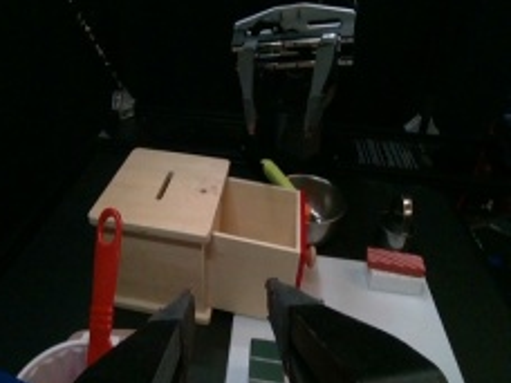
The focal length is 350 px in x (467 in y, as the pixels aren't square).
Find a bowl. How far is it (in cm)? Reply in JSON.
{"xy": [326, 200], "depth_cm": 58.2}
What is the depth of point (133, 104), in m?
0.903
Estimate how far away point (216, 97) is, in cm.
87.6
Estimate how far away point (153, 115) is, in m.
0.861
